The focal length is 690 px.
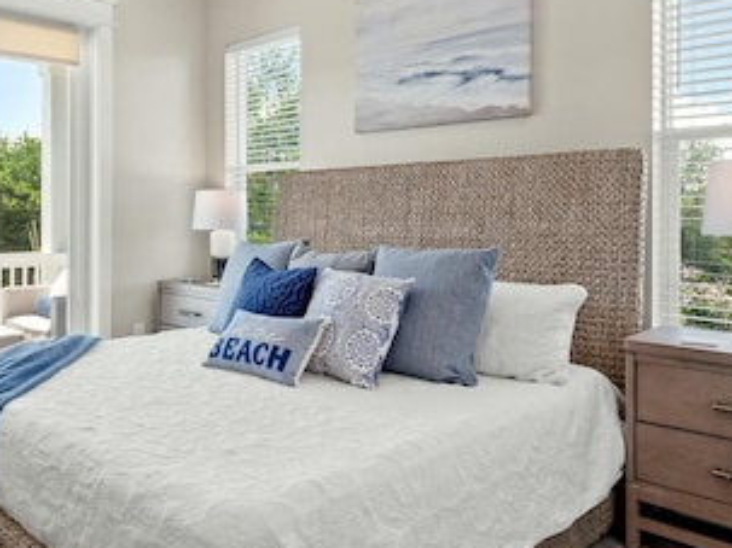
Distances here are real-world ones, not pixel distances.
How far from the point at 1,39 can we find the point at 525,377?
3.27 m

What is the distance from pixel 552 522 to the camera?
2.29m

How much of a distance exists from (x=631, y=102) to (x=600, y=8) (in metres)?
0.43

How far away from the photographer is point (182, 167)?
15.2 feet

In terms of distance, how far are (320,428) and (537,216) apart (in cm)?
165

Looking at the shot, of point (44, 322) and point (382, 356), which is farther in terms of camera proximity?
point (44, 322)

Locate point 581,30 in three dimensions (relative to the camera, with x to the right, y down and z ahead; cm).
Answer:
(90, -106, 312)

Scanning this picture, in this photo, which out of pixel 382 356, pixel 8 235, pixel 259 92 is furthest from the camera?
pixel 259 92

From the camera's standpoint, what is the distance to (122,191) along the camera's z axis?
14.0 ft

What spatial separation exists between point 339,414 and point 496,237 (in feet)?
4.84

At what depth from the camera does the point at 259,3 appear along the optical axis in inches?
171

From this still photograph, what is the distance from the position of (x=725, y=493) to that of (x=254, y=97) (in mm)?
3333

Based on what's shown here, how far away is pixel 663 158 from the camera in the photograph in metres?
3.02

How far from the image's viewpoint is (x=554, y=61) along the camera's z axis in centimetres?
320

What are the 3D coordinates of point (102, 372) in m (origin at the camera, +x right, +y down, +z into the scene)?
(-0.93, 0.35, 2.36)

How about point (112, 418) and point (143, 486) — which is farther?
point (112, 418)

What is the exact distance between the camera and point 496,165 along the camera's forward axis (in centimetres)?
329

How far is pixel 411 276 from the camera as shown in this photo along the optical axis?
9.15 ft

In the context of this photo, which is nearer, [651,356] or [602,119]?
[651,356]

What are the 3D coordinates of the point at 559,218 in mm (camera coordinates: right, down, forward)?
(783, -247, 3098)

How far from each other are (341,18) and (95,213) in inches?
75.9

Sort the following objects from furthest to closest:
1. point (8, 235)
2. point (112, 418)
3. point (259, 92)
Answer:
1. point (259, 92)
2. point (8, 235)
3. point (112, 418)

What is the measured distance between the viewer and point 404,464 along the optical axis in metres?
1.77
